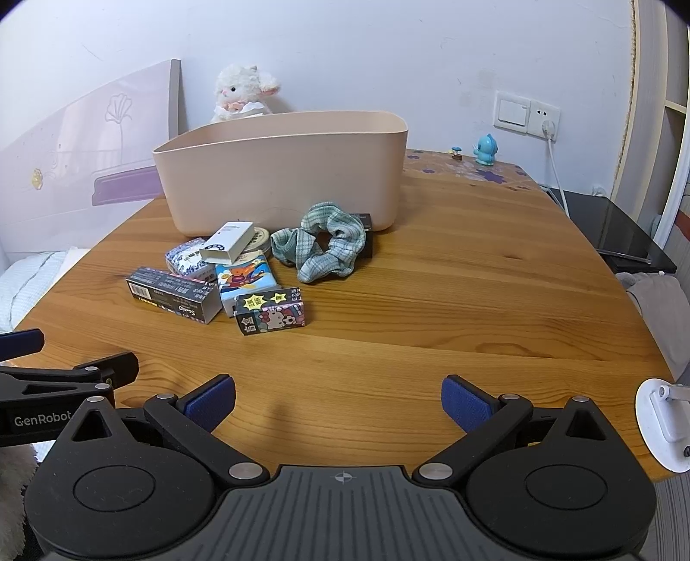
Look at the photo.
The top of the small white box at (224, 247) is 3.8cm above the table.
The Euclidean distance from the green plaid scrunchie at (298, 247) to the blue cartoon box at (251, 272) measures 4.7cm.
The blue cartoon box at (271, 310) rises 2.3cm from the table.
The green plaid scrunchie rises 5.1cm from the table.
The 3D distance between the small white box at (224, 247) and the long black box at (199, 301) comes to 6.0cm.
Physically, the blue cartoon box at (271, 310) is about 5.1cm in length.
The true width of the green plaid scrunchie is 7.1cm.
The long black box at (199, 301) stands 2.3cm high.
